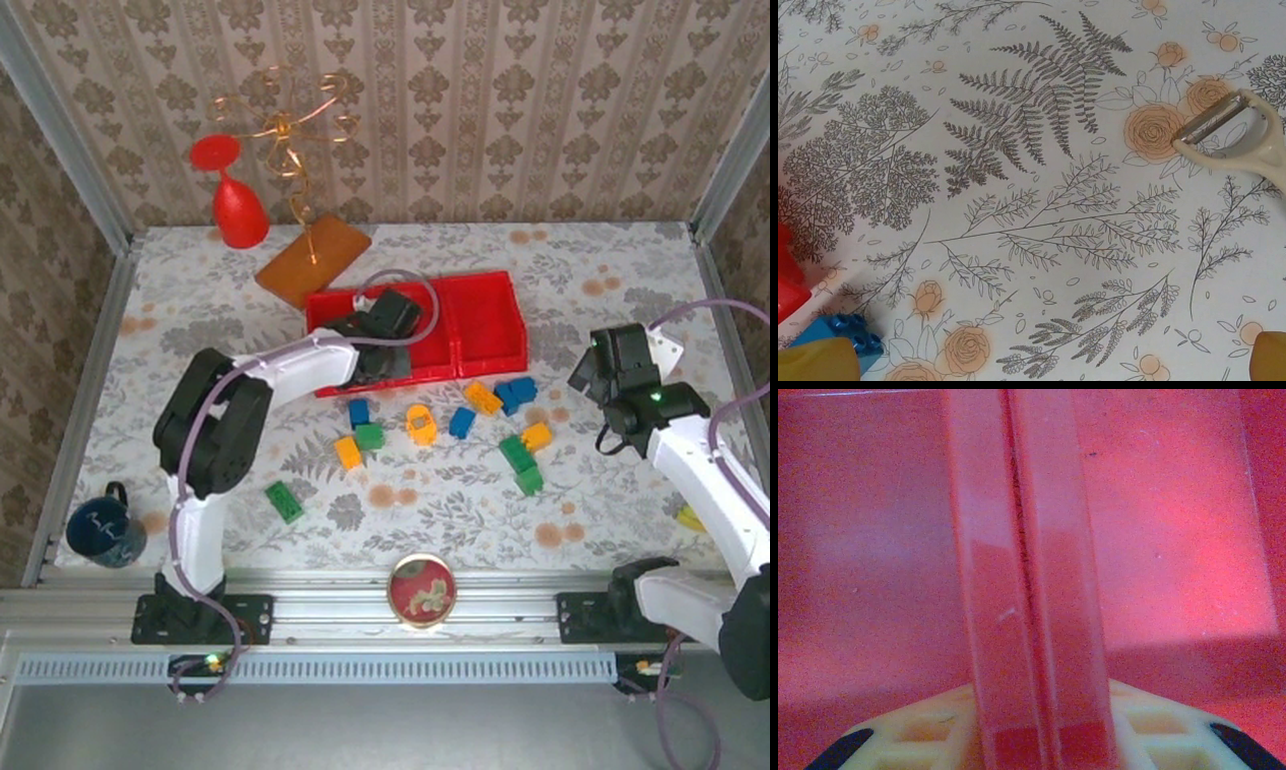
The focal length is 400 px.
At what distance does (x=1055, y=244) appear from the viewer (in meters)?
0.239

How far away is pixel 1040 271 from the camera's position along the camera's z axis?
0.235 m

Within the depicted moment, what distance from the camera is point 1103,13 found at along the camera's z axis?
0.282 meters

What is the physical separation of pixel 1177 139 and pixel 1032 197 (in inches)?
3.80

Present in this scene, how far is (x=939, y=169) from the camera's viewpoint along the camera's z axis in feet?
0.873

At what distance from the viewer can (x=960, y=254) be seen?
0.809ft

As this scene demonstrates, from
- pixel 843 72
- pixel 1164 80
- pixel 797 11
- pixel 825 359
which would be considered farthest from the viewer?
pixel 797 11

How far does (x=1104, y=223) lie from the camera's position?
0.780ft

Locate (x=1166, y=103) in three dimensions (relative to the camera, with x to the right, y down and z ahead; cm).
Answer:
(8.7, -5.6, 25.4)

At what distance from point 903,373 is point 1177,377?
0.156 meters

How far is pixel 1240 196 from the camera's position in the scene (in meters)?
0.229

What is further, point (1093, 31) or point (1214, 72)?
point (1093, 31)

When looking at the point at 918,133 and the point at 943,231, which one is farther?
the point at 918,133

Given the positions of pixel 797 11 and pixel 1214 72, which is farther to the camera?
pixel 797 11

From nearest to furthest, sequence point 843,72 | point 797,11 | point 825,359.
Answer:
point 825,359 < point 843,72 < point 797,11

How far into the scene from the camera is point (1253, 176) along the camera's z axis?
0.231m

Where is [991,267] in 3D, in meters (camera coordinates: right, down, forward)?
(-0.025, 0.046, 0.241)

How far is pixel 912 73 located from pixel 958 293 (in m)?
0.161

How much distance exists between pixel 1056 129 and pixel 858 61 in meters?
0.162

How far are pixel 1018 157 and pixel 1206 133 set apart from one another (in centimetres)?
11.9

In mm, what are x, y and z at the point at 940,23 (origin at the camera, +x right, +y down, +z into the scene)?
(-67, -124, 302)

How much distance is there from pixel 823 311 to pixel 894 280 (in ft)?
0.162

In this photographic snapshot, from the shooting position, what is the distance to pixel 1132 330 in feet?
0.712
